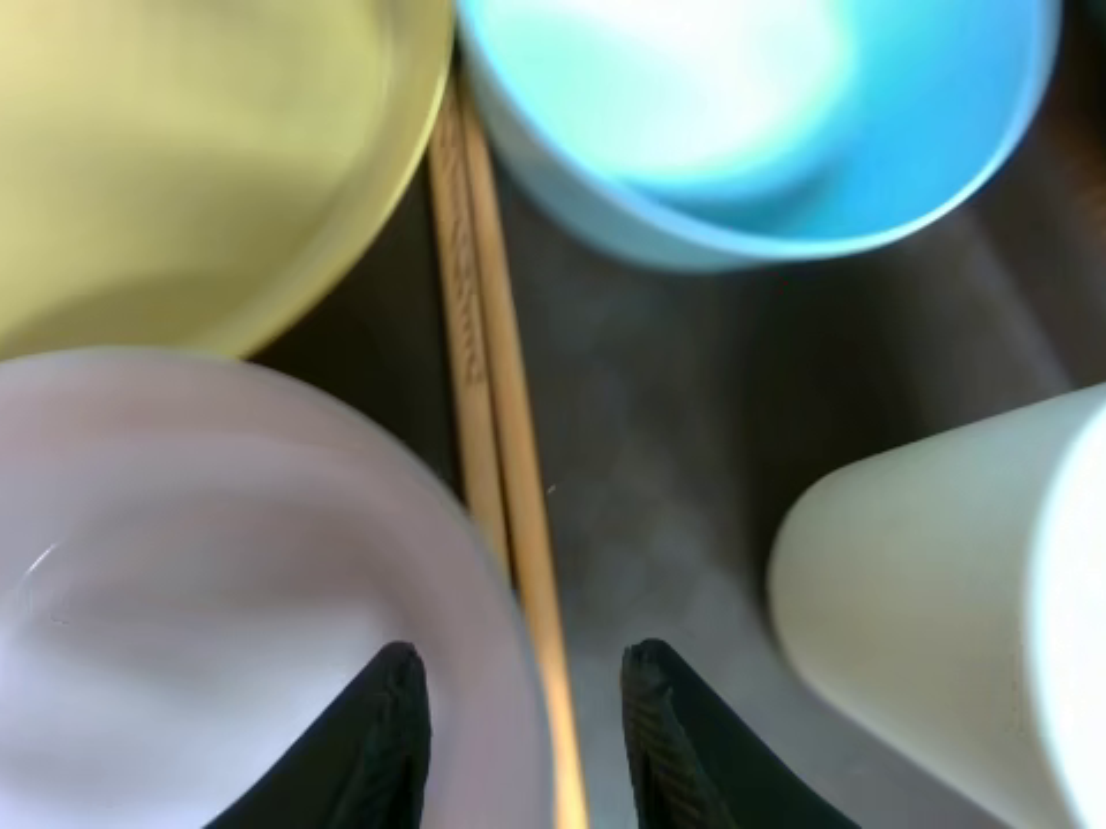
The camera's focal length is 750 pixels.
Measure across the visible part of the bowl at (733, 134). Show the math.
Actual size ≈ 9.7 cm
Edges: (489, 135), (1021, 135)
Size in the image = 1021 - 489 = 532 px
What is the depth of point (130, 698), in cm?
13.4
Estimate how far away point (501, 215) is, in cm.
16.6
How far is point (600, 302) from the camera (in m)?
0.168
